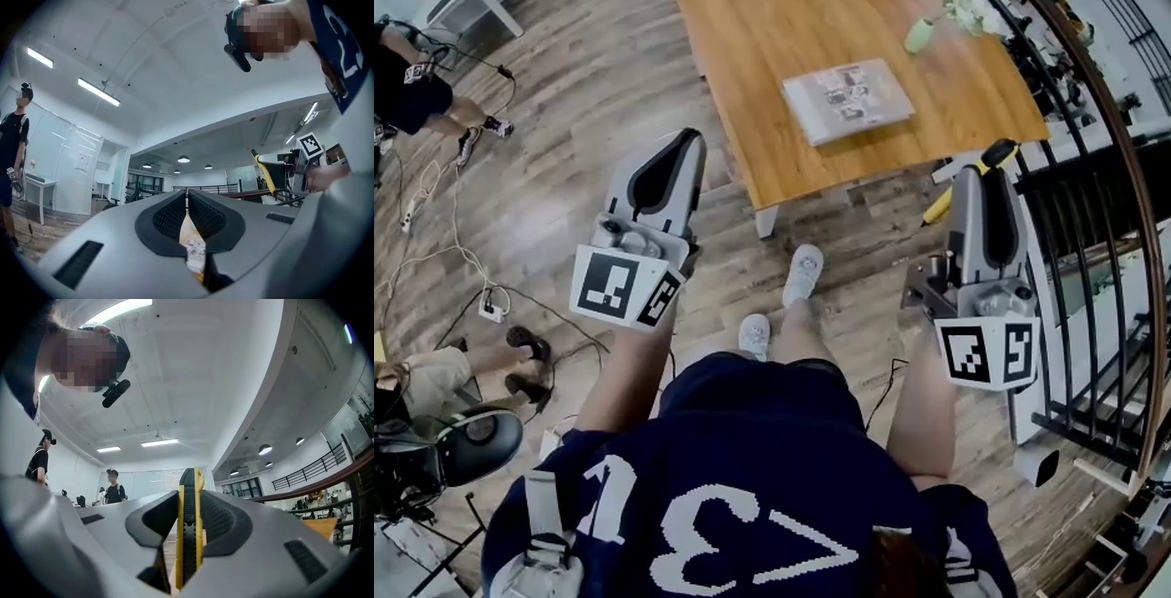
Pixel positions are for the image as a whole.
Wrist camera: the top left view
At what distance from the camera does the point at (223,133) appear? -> 452 cm
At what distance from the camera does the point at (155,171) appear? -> 670 cm
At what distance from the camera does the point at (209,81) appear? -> 205 cm
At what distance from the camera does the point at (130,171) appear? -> 548 cm
